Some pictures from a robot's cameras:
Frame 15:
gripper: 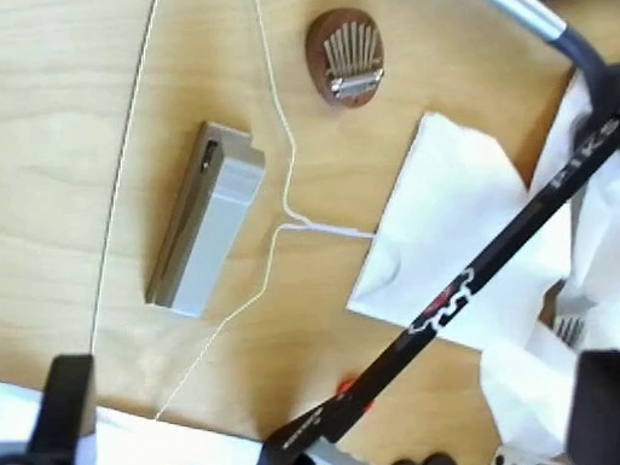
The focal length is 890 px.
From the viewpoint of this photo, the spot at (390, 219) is 69.1 centimetres away.
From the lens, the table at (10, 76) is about 56.9 centimetres away.
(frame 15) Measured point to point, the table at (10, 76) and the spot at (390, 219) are 29.9 centimetres apart.
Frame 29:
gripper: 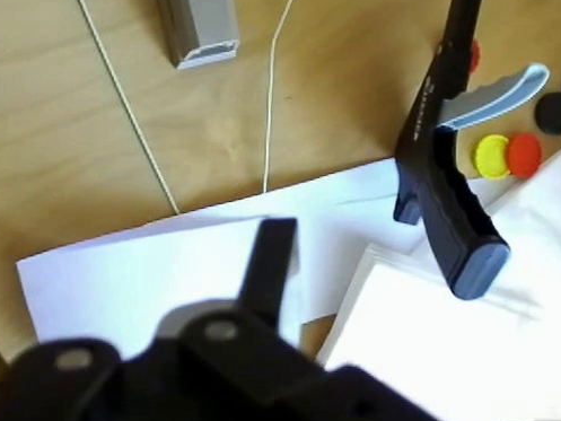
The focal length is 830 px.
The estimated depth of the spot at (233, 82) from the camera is 50.6 centimetres.
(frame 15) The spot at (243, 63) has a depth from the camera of 62.5 centimetres.
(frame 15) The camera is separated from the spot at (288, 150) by 65.0 centimetres.
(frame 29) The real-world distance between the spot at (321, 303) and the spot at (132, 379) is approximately 42.3 centimetres.
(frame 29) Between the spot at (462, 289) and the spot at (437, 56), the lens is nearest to the spot at (462, 289).
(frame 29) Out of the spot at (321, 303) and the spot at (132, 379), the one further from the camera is the spot at (321, 303).
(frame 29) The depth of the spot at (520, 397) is 58.8 centimetres.
